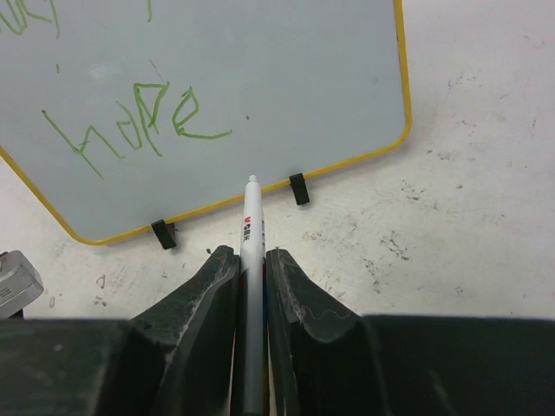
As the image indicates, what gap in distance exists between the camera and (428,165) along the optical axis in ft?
1.213

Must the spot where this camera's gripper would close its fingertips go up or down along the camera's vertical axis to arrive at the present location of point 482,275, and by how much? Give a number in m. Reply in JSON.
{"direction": "down", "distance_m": 0.038}

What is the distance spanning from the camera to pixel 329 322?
0.073 m

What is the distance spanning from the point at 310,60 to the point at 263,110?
5.6 cm

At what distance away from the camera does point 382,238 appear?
0.348 meters

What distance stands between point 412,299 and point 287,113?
0.622 ft

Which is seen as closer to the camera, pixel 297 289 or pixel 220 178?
pixel 297 289

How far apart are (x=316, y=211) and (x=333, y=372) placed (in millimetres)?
331

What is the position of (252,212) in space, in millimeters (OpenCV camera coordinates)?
(-11, 2, 170)

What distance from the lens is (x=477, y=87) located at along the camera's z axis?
396 mm

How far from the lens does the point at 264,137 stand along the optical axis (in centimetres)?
33.6

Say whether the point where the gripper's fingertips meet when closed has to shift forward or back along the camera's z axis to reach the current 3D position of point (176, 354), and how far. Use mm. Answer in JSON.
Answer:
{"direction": "back", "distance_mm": 107}

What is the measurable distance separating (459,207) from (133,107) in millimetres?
297

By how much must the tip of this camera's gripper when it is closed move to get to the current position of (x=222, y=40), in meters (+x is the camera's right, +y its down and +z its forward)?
(-0.031, -0.145, 0.133)

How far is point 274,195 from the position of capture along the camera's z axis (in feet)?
1.274

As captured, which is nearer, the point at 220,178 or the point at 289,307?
the point at 289,307

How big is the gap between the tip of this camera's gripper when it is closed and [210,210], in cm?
25.5

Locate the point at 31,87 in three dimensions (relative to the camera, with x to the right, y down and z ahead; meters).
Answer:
(-0.192, -0.094, 0.282)

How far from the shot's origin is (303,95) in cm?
31.8

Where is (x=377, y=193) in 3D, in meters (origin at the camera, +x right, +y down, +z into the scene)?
(0.096, -0.014, 0.368)

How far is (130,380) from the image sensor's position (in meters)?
0.033

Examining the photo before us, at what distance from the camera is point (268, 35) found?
0.936ft

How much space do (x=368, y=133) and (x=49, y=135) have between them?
0.278m

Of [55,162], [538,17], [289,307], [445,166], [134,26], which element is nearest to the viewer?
[289,307]

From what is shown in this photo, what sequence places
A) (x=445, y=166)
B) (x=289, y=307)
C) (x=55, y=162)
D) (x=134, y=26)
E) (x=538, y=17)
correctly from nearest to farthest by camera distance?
1. (x=289, y=307)
2. (x=134, y=26)
3. (x=55, y=162)
4. (x=445, y=166)
5. (x=538, y=17)

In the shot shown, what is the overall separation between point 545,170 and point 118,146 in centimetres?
38.0

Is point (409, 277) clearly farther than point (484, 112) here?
No
